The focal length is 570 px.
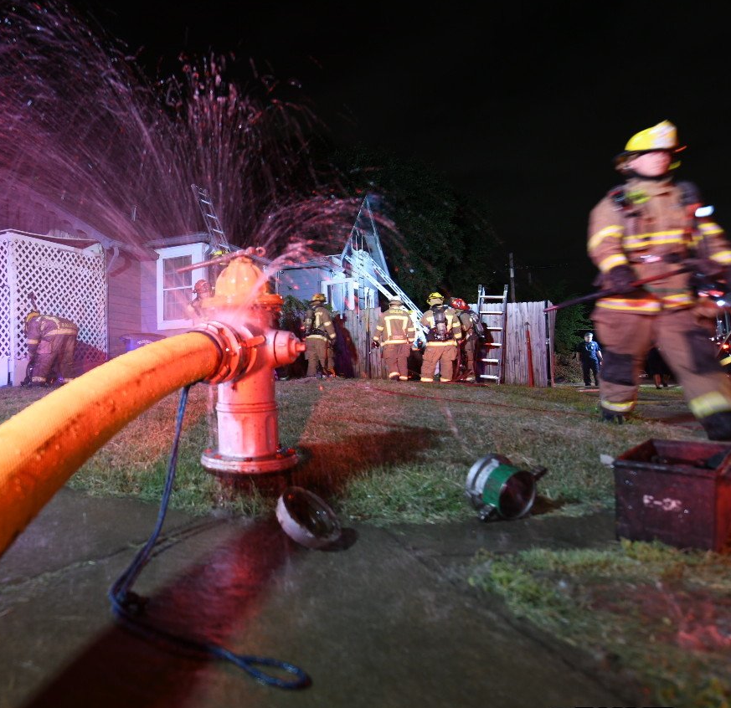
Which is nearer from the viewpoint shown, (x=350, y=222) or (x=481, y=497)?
(x=481, y=497)

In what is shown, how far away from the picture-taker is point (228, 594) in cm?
215

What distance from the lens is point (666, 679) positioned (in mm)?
1579

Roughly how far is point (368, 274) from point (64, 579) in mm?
19894

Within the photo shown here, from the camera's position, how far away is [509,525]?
3001mm

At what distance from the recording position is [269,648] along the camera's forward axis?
1770 millimetres

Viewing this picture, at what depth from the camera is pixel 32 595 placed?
2.13m

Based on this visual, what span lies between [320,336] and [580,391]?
6053 mm

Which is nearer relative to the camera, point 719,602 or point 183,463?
point 719,602

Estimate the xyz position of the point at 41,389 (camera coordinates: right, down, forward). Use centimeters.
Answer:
(-605, 66, 1058)

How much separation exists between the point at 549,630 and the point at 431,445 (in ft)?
9.48

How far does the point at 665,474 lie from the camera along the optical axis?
8.25ft

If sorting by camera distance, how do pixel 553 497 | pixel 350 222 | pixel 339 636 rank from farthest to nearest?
pixel 350 222 → pixel 553 497 → pixel 339 636

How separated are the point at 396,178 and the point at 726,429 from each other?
2431 cm

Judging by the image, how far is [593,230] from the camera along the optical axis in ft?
13.7

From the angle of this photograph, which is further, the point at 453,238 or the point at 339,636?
the point at 453,238

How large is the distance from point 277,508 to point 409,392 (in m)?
6.43

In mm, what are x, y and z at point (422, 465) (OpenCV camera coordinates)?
(397, 780, 4010)

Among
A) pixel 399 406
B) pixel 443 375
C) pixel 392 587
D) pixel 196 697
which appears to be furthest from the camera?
pixel 443 375

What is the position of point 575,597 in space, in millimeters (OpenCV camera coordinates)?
(761, 880, 2096)

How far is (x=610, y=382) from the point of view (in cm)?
457

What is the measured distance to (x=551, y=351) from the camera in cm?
1595

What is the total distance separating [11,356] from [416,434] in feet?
41.2
